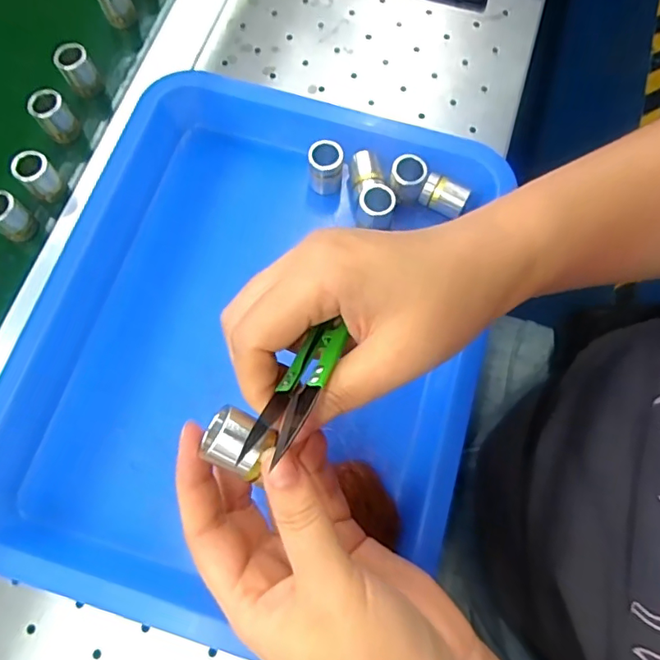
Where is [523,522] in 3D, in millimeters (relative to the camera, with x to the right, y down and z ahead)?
(126, 125, 331)

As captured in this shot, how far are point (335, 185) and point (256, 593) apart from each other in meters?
0.26

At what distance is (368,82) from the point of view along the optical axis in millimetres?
389

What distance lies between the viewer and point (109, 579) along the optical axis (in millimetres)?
262

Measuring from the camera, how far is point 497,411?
477 mm

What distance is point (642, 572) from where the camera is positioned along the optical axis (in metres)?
0.21

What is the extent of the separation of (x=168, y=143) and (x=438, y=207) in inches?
7.49

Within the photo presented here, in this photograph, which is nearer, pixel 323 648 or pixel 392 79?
pixel 323 648

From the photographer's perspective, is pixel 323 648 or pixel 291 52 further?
pixel 291 52

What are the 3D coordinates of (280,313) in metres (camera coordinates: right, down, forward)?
(-0.017, -0.006, 0.179)

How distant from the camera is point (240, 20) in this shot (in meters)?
0.41

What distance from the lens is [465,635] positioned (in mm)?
195

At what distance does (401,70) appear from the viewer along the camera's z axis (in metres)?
0.39

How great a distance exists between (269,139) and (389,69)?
116 millimetres

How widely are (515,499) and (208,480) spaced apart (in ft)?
0.75

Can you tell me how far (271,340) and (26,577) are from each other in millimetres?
198

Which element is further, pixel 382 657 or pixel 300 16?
pixel 300 16

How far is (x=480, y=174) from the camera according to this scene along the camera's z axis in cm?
33.7

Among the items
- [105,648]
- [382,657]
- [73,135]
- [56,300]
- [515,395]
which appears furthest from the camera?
[515,395]

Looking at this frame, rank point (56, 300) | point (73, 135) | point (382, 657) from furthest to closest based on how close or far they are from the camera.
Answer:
point (73, 135) > point (56, 300) > point (382, 657)

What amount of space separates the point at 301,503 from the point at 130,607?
140 mm

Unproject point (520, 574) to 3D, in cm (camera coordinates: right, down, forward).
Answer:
(12.2, 15.7, 32.8)

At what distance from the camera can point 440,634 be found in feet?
0.61
